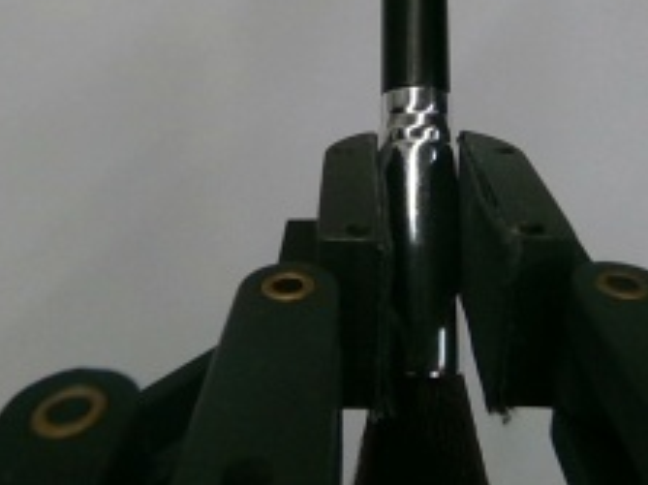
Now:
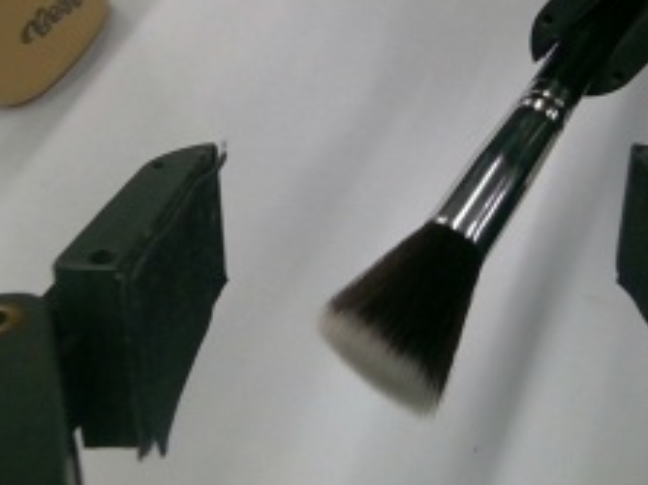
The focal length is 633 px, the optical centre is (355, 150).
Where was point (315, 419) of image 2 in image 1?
hidden
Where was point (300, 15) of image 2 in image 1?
out of view
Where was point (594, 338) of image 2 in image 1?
out of view
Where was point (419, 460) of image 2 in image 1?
hidden
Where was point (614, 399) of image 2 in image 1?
out of view
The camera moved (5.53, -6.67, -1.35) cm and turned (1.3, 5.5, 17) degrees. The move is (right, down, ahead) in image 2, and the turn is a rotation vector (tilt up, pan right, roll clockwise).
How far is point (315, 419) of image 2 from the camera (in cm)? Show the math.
In image 1: hidden, so can't triangulate
Depth by eye ≈ 20.3 cm
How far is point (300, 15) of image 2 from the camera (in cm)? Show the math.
In image 1: out of view, so can't triangulate
Depth by eye ≈ 28.9 cm
